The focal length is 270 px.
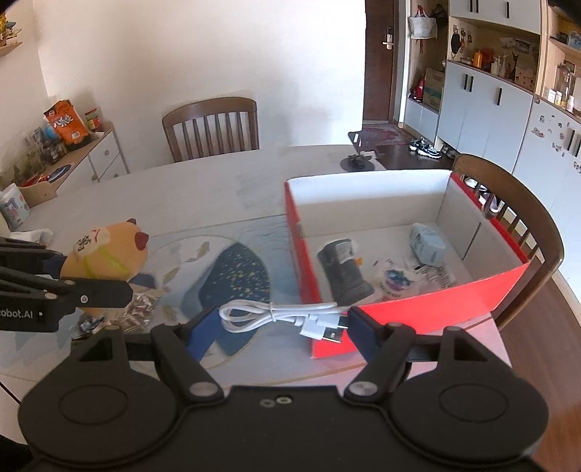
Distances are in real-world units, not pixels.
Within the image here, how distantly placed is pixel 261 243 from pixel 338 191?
14.9 centimetres

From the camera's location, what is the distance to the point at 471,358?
0.067 m

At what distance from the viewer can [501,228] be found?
0.288m

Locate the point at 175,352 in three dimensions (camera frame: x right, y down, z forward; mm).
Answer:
(-35, 30, 71)

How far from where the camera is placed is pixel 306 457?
36mm

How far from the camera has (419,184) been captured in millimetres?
377

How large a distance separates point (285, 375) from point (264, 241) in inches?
9.06

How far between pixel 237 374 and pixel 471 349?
26.6 cm

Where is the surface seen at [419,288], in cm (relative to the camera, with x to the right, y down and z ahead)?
(17.0, 4.8, 33.1)

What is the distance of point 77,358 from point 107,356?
14 mm

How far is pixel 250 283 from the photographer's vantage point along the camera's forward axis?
0.370 metres

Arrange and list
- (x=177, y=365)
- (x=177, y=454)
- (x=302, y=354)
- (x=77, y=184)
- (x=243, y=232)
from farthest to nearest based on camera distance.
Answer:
(x=77, y=184) → (x=243, y=232) → (x=302, y=354) → (x=177, y=365) → (x=177, y=454)

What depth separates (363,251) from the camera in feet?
1.301

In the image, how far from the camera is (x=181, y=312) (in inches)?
13.38

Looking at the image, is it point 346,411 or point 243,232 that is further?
point 243,232

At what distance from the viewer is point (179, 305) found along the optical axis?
349mm

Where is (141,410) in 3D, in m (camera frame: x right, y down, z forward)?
(-0.032, 0.033, 0.043)

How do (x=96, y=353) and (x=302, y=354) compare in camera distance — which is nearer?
(x=96, y=353)

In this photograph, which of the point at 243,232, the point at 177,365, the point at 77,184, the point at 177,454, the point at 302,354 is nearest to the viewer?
the point at 177,454

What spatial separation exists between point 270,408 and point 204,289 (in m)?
0.341

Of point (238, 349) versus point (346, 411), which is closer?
point (346, 411)

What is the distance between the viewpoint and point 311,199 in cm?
38.4

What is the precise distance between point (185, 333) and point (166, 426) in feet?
0.195
